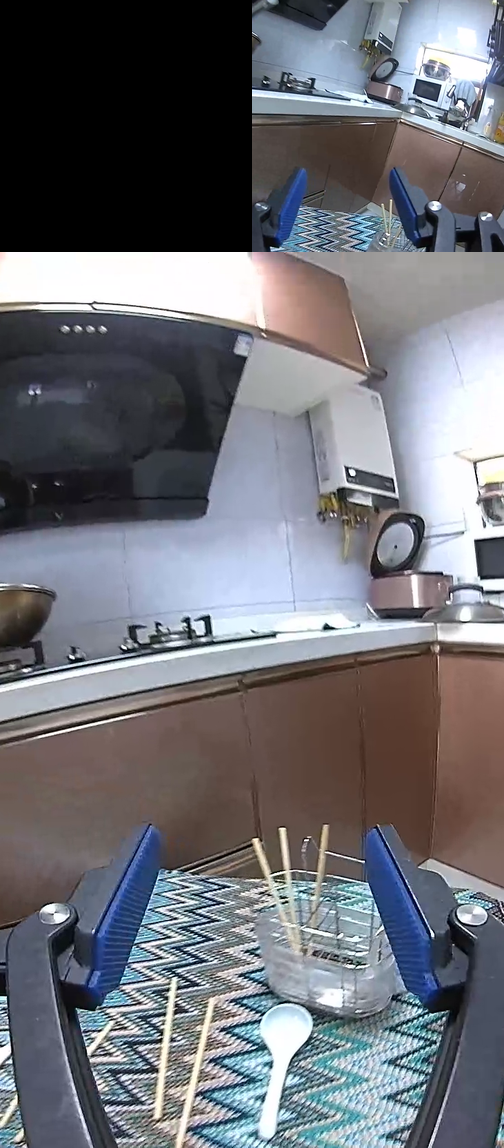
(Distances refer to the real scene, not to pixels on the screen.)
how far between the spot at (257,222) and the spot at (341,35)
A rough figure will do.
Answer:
roughly 1.45m
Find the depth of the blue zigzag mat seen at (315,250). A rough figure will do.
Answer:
It's 0.38m away.
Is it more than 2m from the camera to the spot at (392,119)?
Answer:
no
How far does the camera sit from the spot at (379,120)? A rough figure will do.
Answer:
About 0.99m from the camera.
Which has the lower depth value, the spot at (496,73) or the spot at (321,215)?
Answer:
That's the spot at (321,215).
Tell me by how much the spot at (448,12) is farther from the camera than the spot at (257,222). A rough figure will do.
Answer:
Roughly 1.49m.
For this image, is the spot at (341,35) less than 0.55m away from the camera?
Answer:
no
